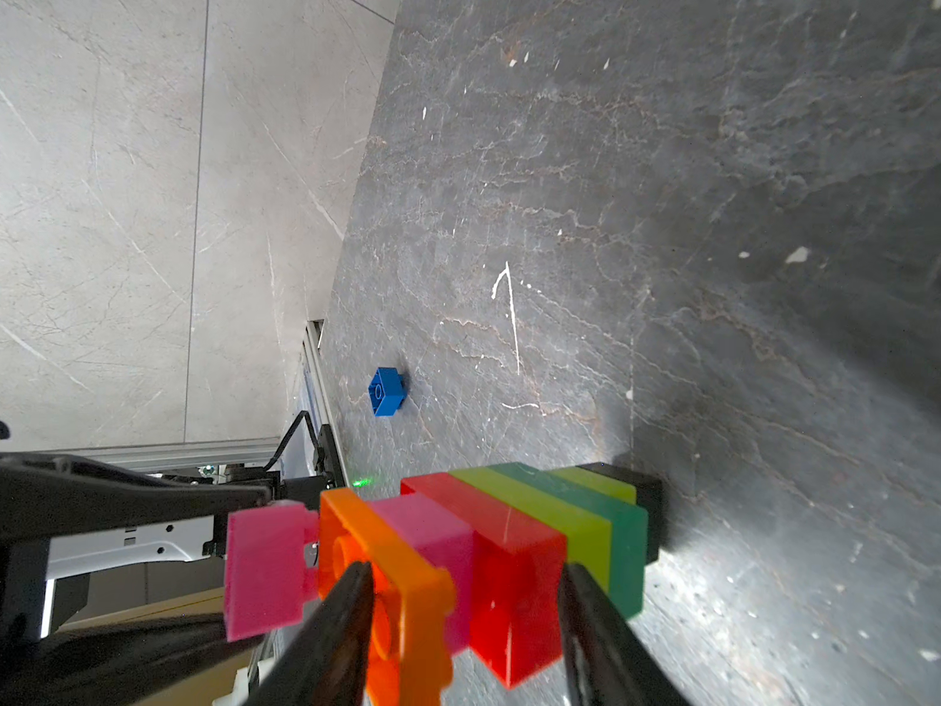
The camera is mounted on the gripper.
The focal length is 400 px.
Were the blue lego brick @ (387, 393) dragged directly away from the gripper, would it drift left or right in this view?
Left

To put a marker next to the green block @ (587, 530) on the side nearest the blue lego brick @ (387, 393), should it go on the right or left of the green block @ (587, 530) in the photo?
Left

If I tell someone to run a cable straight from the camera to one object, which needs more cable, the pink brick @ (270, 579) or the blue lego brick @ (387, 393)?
The blue lego brick

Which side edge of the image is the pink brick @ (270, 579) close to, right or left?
Left

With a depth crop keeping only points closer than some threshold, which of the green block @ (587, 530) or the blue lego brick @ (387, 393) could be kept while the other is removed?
The green block

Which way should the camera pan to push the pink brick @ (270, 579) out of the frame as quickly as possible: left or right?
Right

